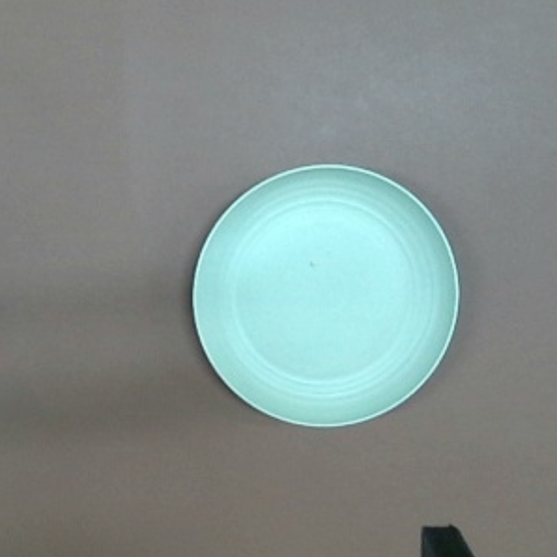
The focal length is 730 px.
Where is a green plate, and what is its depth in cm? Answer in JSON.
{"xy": [326, 294], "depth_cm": 62.6}
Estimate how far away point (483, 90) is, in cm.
60.6
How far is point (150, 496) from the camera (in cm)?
65.6
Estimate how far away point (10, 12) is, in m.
0.60
